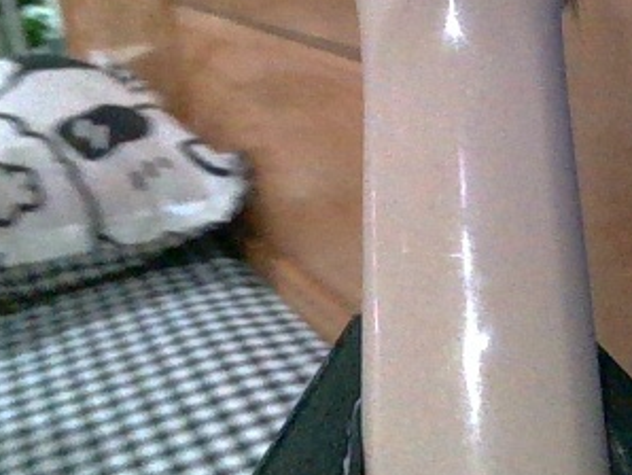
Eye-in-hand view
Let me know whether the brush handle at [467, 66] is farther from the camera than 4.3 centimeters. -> Yes.
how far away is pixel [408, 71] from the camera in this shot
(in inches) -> 3.6 inches.
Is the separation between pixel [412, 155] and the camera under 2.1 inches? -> No.
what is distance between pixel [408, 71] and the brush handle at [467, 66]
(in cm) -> 0.7 centimeters.
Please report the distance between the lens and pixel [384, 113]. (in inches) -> 3.7 inches.
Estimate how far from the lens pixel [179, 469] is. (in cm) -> 58.4 centimeters.
